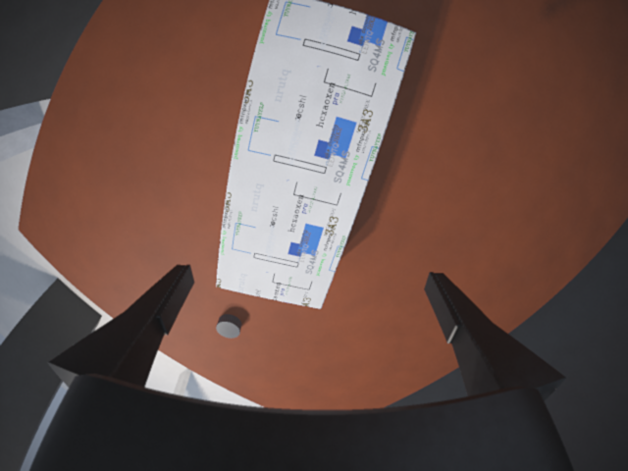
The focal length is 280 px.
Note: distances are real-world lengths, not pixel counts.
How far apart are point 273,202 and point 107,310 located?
29.0 cm

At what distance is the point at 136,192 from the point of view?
0.717 feet

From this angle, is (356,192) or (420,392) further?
(420,392)

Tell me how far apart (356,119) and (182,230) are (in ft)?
0.583

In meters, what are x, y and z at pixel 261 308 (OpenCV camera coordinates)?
(-0.054, 0.075, 0.283)

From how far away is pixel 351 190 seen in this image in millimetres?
177

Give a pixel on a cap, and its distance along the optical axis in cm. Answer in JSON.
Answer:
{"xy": [229, 326], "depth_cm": 27.9}

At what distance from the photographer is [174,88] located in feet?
0.588

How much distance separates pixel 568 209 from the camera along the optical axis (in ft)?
0.759

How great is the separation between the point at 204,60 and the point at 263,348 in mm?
301

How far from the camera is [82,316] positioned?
1.465m

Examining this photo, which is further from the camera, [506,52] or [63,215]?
[63,215]

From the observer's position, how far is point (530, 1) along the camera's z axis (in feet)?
0.440

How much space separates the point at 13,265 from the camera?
141.0 centimetres

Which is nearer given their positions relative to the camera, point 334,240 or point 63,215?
point 334,240

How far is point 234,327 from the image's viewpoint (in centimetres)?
28.0

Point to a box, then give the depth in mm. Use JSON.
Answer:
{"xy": [306, 146], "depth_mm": 163}

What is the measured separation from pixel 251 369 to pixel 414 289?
0.228 meters

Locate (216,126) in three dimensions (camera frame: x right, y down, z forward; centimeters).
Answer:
(-7.4, -8.3, 19.6)
